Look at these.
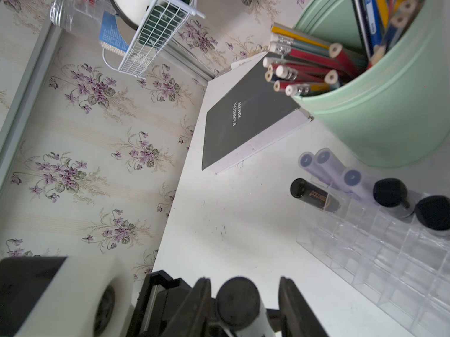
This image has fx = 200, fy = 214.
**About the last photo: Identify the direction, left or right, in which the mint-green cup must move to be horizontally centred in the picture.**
Left

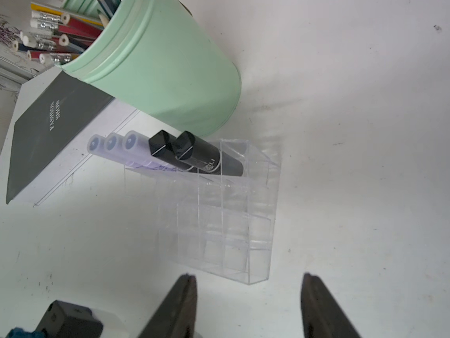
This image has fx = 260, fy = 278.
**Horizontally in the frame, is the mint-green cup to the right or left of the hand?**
Left

